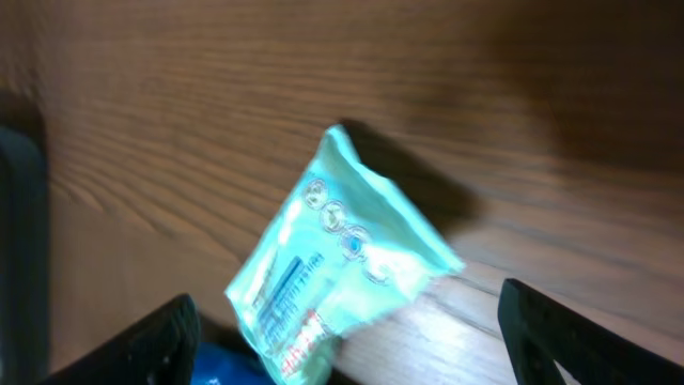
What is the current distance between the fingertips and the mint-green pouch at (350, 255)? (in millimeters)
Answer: 52 millimetres
